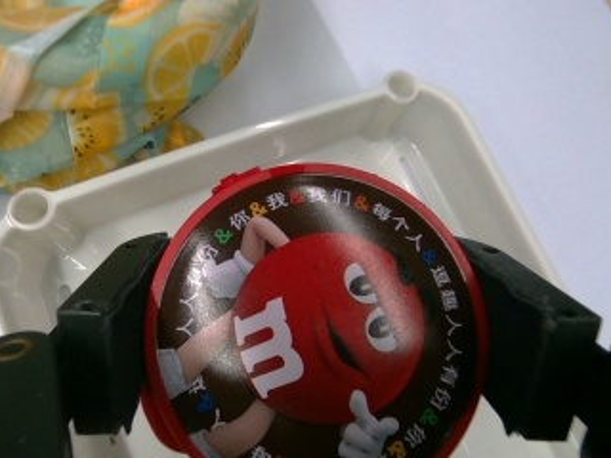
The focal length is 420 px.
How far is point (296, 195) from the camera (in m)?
0.077
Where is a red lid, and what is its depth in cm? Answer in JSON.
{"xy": [316, 338], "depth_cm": 7.4}
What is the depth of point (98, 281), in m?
0.072
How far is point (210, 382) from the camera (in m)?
0.073
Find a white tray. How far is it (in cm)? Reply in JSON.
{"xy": [396, 132], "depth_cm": 21.8}
